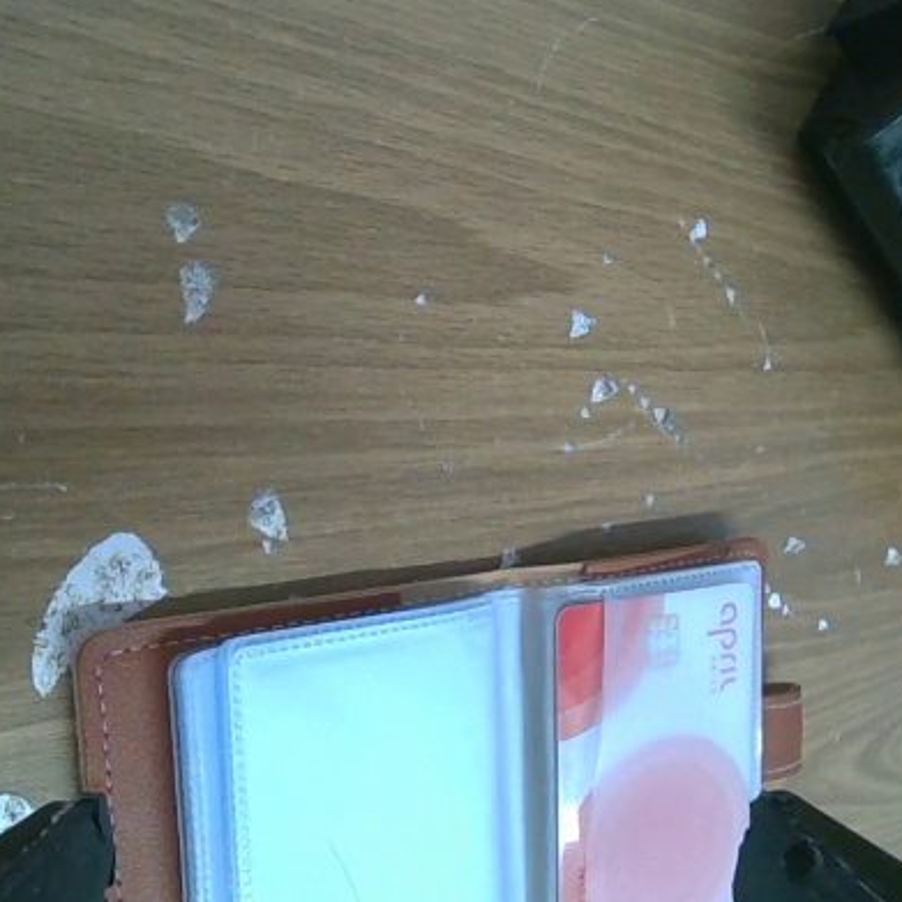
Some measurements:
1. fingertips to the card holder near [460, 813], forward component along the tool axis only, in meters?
0.058 m
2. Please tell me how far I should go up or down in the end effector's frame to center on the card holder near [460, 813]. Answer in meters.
down 0.049 m
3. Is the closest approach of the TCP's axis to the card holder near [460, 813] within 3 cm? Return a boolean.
false
